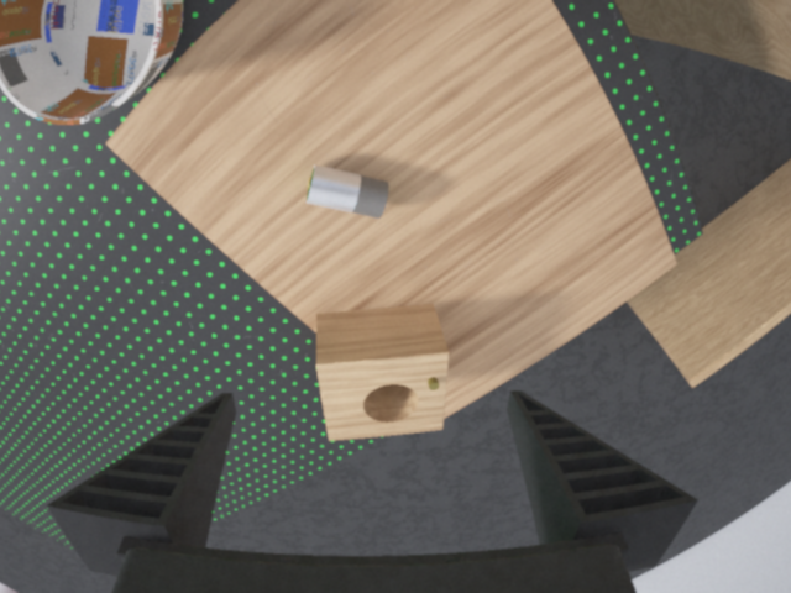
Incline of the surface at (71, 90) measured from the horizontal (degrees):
81
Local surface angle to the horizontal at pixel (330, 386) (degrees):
0
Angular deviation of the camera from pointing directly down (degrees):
35
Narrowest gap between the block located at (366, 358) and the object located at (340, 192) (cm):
8.6
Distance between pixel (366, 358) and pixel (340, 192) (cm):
11.6
